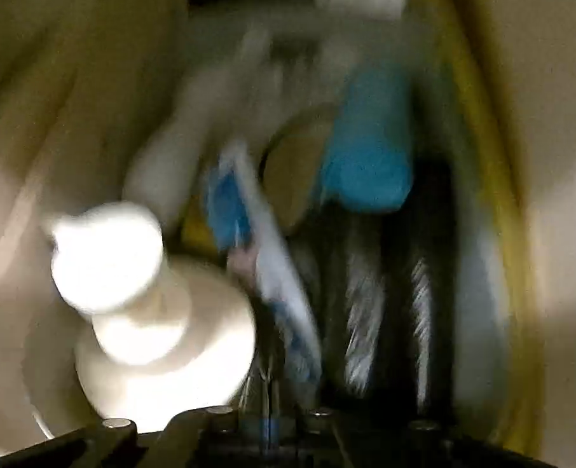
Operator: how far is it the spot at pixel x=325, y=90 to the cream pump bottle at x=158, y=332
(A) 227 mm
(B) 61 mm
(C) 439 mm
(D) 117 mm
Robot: A
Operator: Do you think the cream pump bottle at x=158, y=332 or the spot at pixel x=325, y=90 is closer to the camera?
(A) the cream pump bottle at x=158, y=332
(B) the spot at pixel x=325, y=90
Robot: A
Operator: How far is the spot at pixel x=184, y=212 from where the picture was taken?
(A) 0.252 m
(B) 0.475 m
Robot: A
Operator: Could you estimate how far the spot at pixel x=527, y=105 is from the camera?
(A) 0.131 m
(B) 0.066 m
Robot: A
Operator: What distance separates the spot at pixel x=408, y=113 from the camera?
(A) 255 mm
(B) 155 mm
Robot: A
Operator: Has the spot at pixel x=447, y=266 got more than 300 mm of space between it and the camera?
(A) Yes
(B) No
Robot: B
